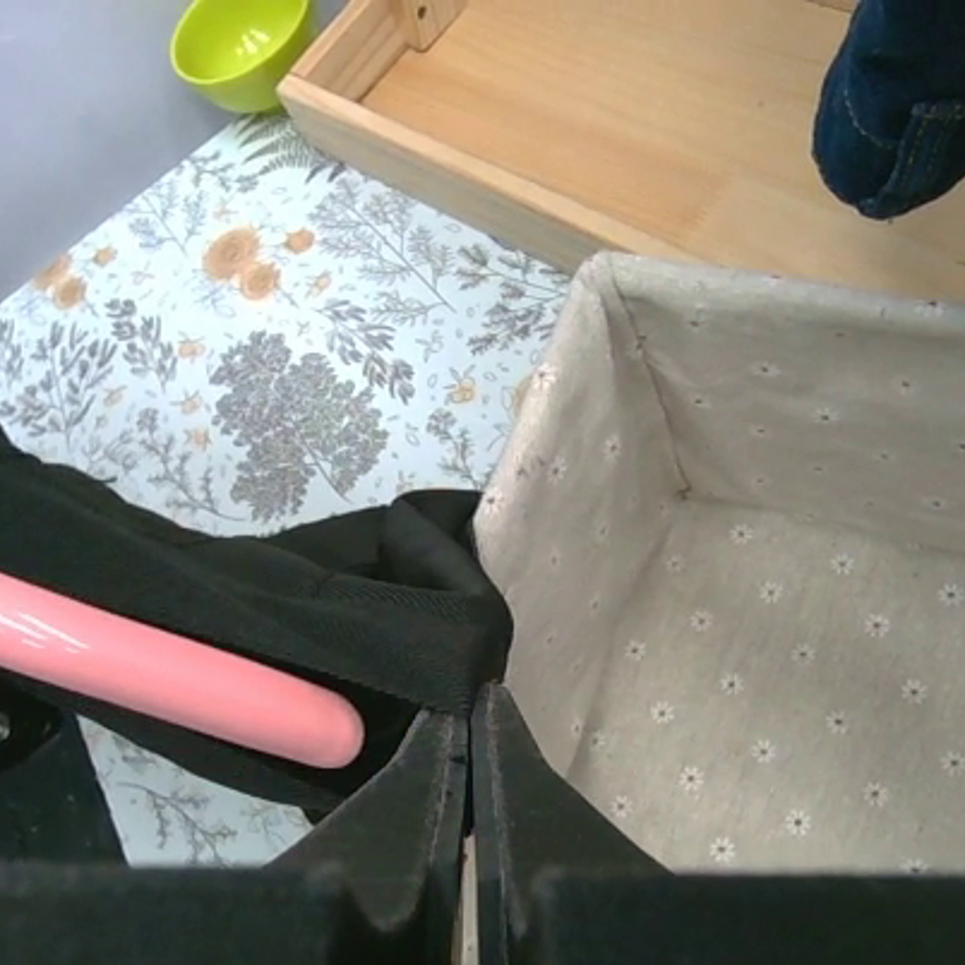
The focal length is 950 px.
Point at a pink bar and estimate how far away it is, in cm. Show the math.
Location: (27, 630)
Edge pixels: (15, 669), (44, 590)
Apparent size = √((44 - 15)² + (669 - 590)²) = 84 px
True size ≈ 1.1 cm
Depth = focal length · true size / apparent size = 950 · 1.1 / 84 = 12.4 cm
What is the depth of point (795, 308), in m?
0.298
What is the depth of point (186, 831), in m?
0.512
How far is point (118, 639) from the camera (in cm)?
12.4
